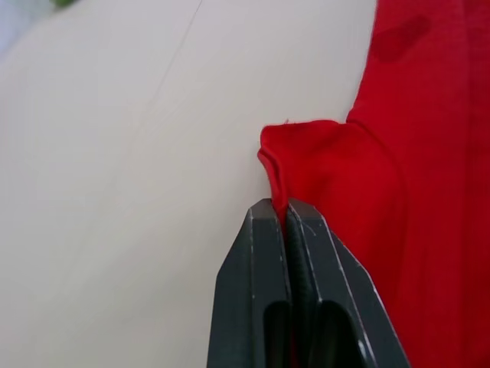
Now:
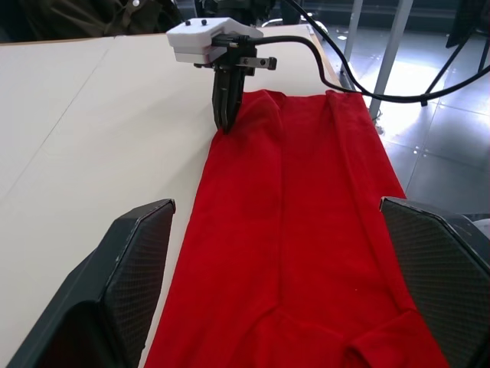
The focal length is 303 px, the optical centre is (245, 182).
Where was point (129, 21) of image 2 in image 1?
out of view
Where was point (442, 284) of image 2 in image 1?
on the gripper
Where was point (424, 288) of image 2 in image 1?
on the gripper
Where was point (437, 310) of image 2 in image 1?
on the gripper
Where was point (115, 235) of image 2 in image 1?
on the gripper
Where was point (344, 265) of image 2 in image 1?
out of view
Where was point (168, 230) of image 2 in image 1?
on the gripper
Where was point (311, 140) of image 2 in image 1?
out of view
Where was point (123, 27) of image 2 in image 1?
out of view
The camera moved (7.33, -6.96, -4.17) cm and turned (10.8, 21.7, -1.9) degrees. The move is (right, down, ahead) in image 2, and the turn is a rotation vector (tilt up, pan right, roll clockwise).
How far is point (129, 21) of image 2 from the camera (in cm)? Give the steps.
In image 1: out of view, so can't triangulate
Depth by eye ≈ 82.7 cm
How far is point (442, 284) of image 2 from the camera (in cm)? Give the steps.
In image 1: it moves with the camera, so can't triangulate
Depth by eye ≈ 7.0 cm
